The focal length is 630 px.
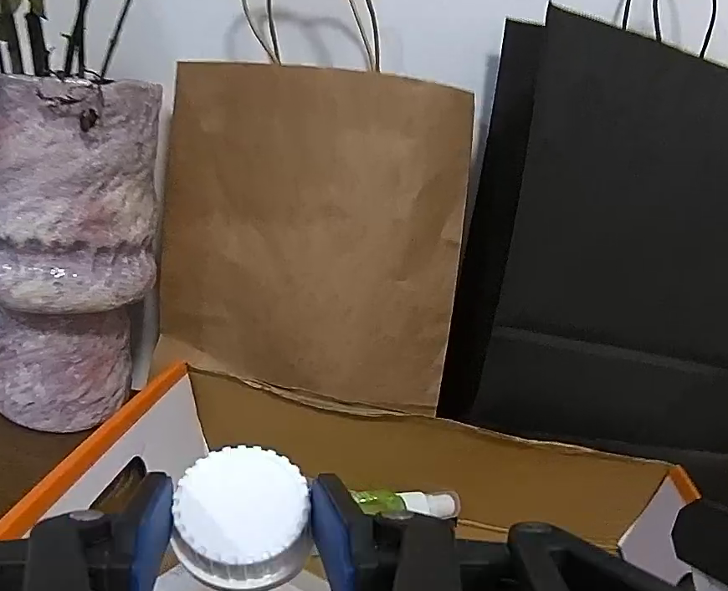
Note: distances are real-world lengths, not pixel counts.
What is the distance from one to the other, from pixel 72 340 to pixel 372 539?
0.334 meters

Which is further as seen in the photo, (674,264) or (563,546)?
(674,264)

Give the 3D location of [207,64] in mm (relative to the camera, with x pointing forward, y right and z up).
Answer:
(397, -102, 160)

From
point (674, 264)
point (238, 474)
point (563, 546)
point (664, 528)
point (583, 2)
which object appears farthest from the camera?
point (583, 2)

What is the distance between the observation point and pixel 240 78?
397mm

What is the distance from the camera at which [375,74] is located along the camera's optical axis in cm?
39.1

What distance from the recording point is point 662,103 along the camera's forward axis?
1.154 ft

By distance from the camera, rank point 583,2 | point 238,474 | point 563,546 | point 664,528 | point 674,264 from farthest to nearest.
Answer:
point 583,2 → point 674,264 → point 664,528 → point 238,474 → point 563,546

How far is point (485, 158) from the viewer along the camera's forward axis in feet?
1.433

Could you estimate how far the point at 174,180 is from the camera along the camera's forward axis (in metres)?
0.414

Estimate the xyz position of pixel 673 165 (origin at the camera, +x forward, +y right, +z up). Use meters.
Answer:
(0.360, 0.201, 0.083)

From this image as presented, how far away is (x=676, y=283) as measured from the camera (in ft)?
1.233

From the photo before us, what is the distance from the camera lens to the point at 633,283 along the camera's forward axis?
37.5 cm

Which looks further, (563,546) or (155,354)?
(155,354)

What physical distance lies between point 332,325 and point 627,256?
19.9 centimetres

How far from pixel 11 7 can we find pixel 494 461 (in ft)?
1.330

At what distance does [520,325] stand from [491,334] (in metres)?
0.019

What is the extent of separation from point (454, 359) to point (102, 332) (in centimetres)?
25.1

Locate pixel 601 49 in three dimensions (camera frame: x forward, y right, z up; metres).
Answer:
(0.344, 0.151, 0.150)

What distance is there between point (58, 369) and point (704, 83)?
0.469 m

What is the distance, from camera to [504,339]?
37.8cm

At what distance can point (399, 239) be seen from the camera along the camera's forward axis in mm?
407
